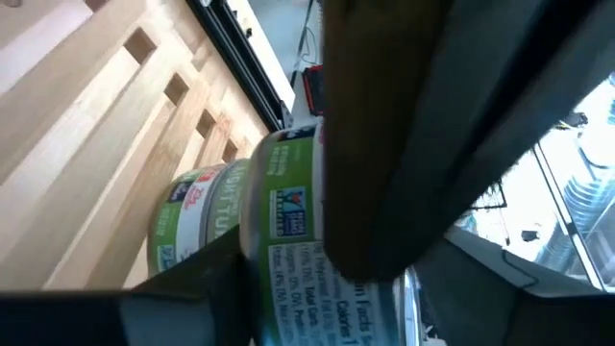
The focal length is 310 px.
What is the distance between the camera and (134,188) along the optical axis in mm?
135

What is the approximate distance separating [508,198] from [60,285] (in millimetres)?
4143

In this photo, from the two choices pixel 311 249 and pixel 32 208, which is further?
pixel 32 208

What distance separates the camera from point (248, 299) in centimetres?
7.9

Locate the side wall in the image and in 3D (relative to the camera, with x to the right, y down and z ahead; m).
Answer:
[287,259], at (-0.004, 0.019, 0.070)

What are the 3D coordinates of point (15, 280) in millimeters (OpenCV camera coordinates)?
(-88, 32, 94)

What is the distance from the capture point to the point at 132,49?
0.474ft

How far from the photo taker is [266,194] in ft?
0.246

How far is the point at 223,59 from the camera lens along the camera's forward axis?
501 mm

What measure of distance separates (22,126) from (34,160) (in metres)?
0.012

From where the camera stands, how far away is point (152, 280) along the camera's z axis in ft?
0.203

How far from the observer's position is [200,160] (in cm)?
17.6

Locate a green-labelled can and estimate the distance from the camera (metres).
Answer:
(292, 231), 0.070 metres

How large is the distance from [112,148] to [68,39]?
4.4 centimetres

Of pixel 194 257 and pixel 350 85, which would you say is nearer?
pixel 350 85

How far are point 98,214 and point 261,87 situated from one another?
49.4cm

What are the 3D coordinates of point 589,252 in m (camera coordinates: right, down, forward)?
(2.770, 0.765, 3.008)

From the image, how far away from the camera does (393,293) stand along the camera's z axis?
0.223 ft

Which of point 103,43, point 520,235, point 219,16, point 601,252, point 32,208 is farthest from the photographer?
point 520,235
